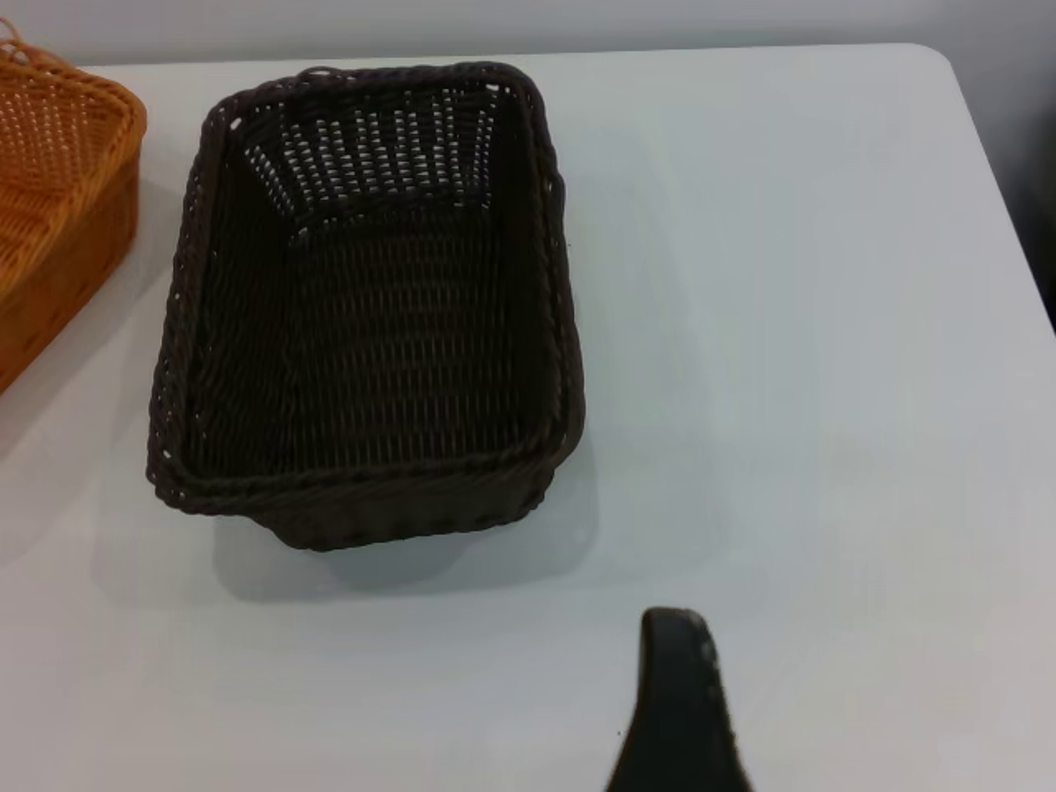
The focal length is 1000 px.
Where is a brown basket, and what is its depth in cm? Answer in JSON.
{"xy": [368, 378], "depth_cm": 56.5}
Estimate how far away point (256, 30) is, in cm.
73.2
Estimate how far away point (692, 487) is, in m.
0.525
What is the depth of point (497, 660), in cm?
47.8
